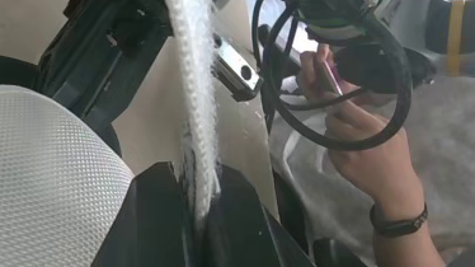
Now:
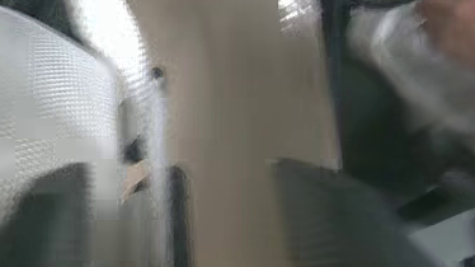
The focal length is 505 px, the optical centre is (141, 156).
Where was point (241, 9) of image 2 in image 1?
hidden
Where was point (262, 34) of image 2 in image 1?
[225, 152]
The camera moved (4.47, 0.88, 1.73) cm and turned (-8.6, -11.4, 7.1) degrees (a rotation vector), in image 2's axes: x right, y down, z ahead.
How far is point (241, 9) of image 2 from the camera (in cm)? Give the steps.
In image 1: hidden, so can't triangulate
Depth ≈ 29.5 cm
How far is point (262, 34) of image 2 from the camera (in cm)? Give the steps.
In image 1: (225, 152)
Lens distortion: small
With the camera's turn undone = (225, 152) rotated by (8.6, 11.4, -7.1) degrees = (329, 55)
Parallax in x = 329 − 262 = 67 px
Pixels from centre = 329 − 141 = 188 px
Depth = (focal length × move right − pixels from centre × move ahead) ÷ parallax = (505 × 4.47 − 188 × 1.73) ÷ 67 = (2257.35 − 325.24) ÷ 67 = 1932.11 ÷ 67 = 28.8 cm
